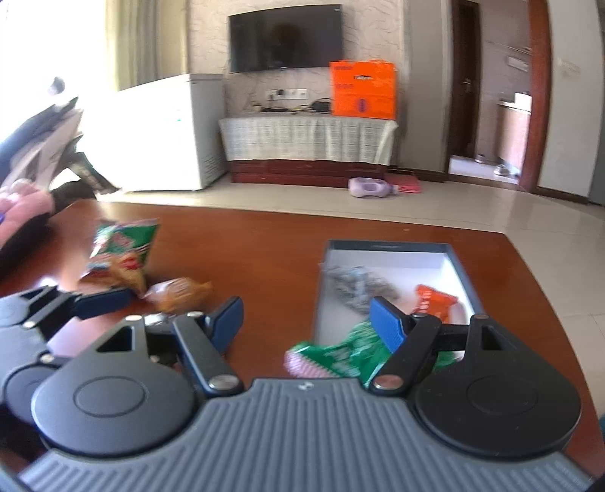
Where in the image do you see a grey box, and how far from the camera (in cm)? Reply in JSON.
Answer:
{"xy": [432, 272], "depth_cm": 36.6}

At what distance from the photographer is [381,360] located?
167 mm

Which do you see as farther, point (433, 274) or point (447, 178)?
point (447, 178)

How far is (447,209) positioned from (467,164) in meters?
1.54

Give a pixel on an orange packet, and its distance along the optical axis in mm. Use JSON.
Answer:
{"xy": [435, 303], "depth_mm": 281}

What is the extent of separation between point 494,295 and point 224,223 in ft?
1.55

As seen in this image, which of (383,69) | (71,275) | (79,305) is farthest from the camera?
(383,69)

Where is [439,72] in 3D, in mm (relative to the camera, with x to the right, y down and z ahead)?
(1013, -1240, 1742)

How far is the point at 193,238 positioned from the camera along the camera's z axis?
1.545ft

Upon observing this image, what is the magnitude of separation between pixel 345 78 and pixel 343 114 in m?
0.25

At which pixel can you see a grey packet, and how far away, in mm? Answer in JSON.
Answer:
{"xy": [356, 284], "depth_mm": 310}

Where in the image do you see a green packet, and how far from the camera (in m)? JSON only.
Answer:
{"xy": [340, 354], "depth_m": 0.177}

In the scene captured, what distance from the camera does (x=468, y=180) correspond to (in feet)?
7.34

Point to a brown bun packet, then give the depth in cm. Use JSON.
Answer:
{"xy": [178, 290], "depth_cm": 28.5}

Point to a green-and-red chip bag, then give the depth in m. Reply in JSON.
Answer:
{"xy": [121, 254], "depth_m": 0.327}

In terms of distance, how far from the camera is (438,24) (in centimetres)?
154.1

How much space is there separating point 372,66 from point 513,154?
221.4 centimetres

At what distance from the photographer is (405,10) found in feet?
5.08

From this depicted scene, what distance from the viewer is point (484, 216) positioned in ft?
5.22

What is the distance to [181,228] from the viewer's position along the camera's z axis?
1.657 feet

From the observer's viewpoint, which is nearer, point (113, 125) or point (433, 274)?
point (433, 274)

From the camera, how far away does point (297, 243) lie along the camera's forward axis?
451 mm

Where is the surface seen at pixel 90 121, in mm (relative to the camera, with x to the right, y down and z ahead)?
(-1776, -903, 1625)
